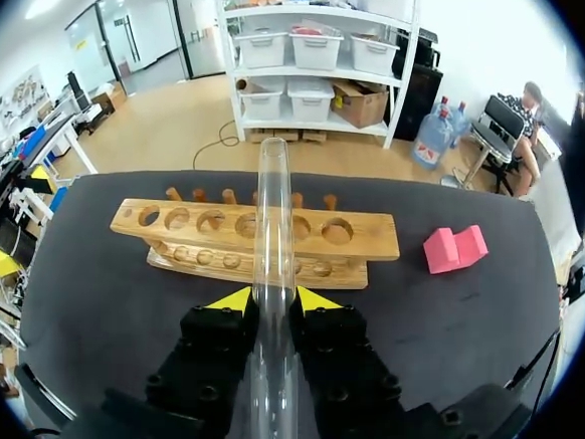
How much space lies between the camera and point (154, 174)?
28.9cm

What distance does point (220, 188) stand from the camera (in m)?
0.273

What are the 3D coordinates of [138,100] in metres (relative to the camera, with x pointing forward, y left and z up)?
(2.289, 2.404, 1.859)

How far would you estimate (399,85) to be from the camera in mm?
1043

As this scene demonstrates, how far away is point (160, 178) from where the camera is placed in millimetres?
284

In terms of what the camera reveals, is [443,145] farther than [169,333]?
Yes

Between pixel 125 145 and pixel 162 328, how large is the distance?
238.6 cm

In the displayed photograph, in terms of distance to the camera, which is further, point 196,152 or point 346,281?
point 196,152

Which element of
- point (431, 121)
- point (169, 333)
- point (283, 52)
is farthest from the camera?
point (431, 121)

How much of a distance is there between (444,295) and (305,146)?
144.0 centimetres

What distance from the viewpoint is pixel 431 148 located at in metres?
1.250

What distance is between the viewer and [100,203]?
0.254 metres

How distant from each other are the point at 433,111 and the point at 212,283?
1837mm

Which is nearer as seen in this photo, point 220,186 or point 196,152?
point 220,186

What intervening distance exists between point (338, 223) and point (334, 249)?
0.075 ft

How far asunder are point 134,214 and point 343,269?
202 mm

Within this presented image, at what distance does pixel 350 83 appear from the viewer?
48.45 inches

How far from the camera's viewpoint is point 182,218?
153 millimetres

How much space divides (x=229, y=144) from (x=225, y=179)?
55.82 inches

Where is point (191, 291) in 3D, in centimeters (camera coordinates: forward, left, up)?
(19.7, 10.5, -7.7)

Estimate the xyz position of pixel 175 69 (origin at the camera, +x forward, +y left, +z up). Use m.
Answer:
(2.653, 2.053, 2.671)

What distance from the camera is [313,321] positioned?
76 mm

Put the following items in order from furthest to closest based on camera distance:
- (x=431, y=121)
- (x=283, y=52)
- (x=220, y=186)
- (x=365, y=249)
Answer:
(x=431, y=121) → (x=283, y=52) → (x=220, y=186) → (x=365, y=249)
